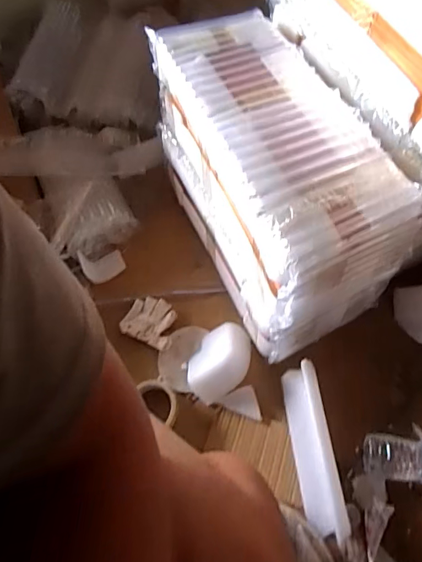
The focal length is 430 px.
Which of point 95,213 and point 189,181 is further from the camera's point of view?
point 95,213

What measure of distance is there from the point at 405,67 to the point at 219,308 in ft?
1.939

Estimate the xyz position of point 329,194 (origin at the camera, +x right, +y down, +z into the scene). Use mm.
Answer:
(149, -109, 513)

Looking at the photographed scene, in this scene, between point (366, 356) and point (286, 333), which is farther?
point (366, 356)

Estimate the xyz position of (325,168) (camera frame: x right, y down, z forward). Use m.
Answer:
(0.151, -0.148, 0.532)

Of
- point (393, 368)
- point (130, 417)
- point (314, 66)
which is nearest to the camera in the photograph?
point (130, 417)

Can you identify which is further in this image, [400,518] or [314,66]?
[400,518]

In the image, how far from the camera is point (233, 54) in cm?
65.2

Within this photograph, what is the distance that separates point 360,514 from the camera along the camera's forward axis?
782 mm

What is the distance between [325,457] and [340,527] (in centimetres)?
9.3

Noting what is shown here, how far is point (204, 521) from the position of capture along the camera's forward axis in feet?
1.079

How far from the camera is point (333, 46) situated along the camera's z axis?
0.612m

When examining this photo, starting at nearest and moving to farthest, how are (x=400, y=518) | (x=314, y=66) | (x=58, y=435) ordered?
(x=58, y=435) < (x=314, y=66) < (x=400, y=518)

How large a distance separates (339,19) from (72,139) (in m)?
0.715

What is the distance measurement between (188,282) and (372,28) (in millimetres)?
654

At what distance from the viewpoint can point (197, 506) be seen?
1.093 ft

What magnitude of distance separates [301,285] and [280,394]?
1.298ft

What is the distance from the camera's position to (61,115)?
3.696 ft

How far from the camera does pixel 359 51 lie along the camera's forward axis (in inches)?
22.27

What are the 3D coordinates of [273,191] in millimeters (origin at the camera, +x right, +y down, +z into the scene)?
(80, -115, 525)

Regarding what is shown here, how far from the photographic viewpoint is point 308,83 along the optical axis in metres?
0.606

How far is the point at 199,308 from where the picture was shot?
3.076 ft

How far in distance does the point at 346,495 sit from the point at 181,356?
1.220 ft
